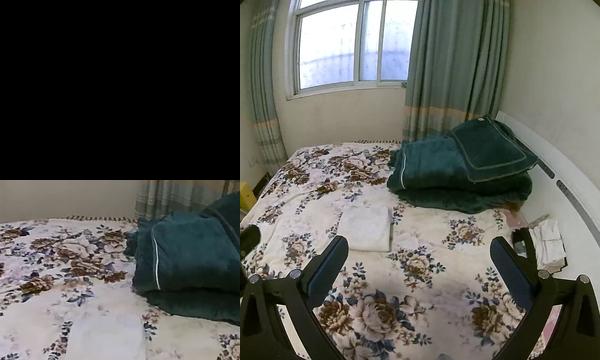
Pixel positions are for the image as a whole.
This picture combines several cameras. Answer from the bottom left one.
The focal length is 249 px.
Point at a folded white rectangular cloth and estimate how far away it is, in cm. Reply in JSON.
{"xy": [106, 351], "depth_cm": 72.9}
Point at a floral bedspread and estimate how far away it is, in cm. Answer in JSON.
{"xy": [20, 310], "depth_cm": 93.9}
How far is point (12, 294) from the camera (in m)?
1.00
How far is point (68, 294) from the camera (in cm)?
100.2
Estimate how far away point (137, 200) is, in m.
1.50
